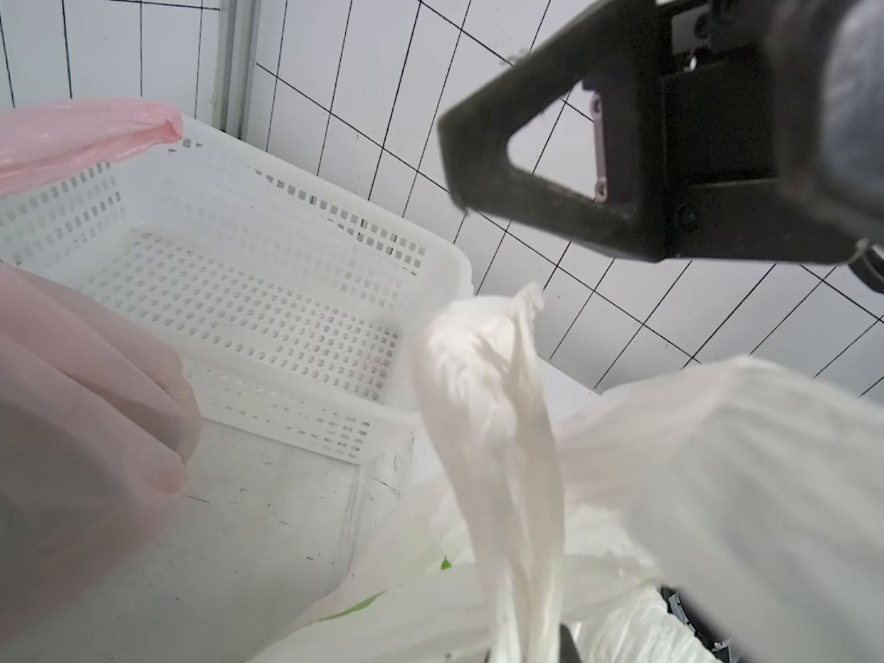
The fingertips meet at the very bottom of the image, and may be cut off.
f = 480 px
The straight-line distance between the gripper tips and the tied pink bag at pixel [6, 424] is 24 centimetres.
